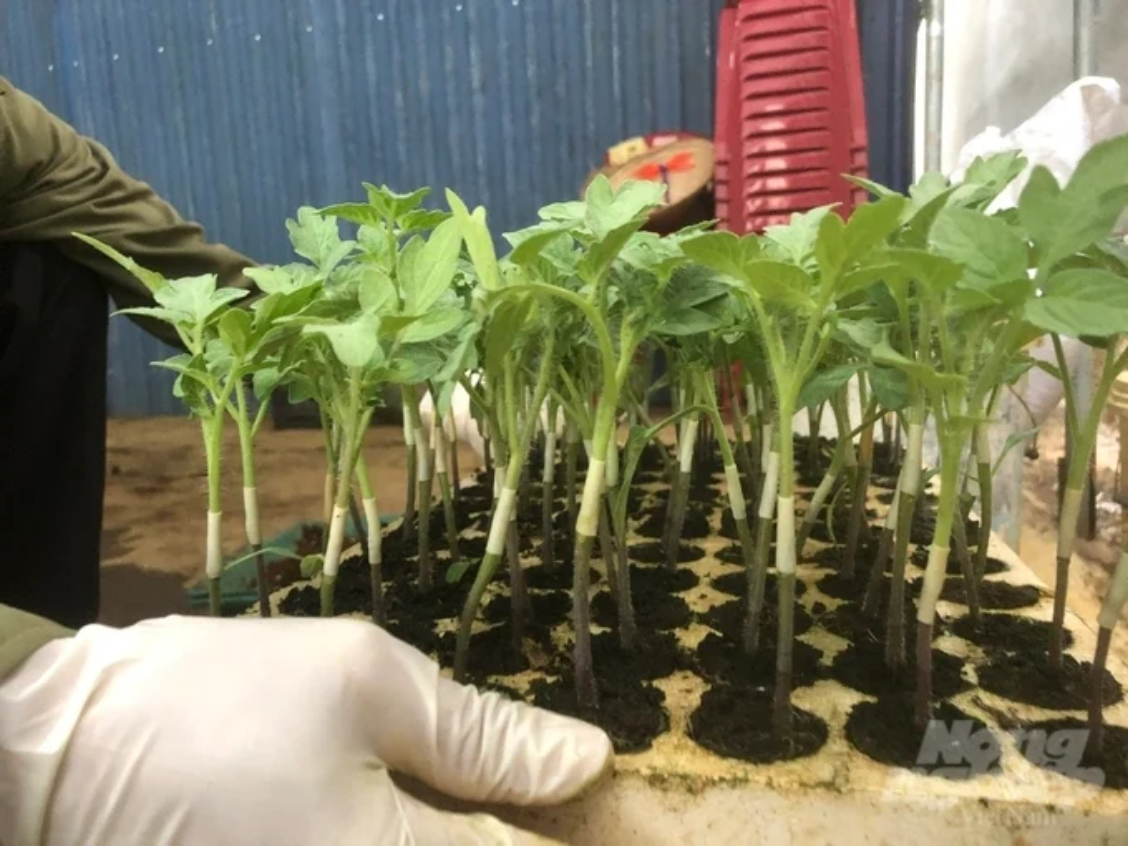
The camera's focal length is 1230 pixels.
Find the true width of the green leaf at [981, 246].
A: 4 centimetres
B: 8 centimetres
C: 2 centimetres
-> C
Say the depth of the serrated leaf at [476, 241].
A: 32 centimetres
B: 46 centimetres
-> B
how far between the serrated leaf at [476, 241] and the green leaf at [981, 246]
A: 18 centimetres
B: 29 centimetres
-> A
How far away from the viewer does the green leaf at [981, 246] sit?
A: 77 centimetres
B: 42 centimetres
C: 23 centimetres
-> B
